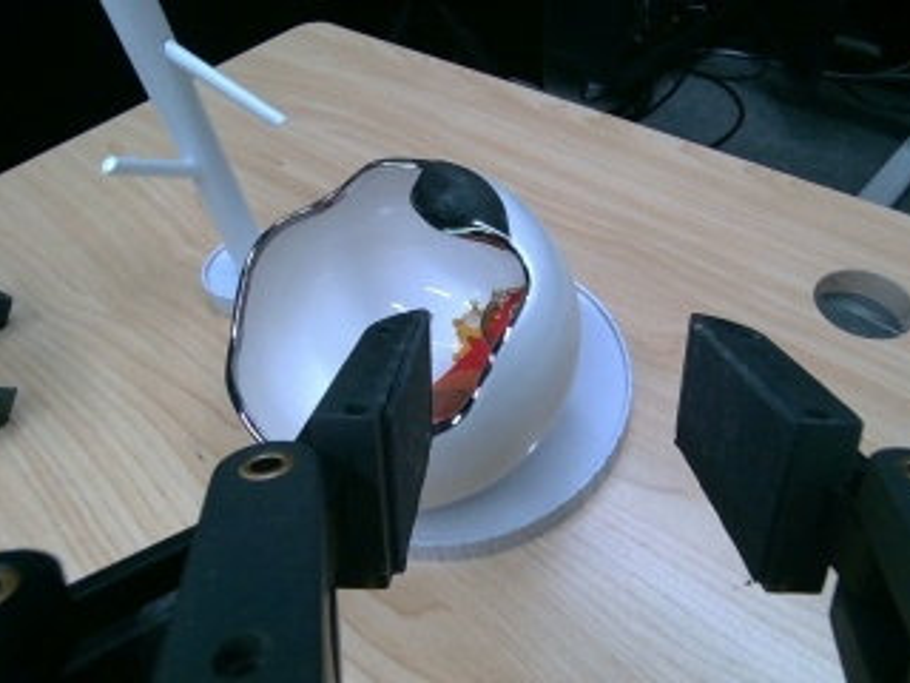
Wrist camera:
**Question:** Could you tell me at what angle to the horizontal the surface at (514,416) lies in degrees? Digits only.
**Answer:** 84

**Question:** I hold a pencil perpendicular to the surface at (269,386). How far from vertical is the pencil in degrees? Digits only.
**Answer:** 57

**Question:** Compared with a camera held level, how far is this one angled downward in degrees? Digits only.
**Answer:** 49

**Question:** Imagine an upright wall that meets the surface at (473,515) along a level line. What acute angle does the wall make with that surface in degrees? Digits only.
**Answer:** 89

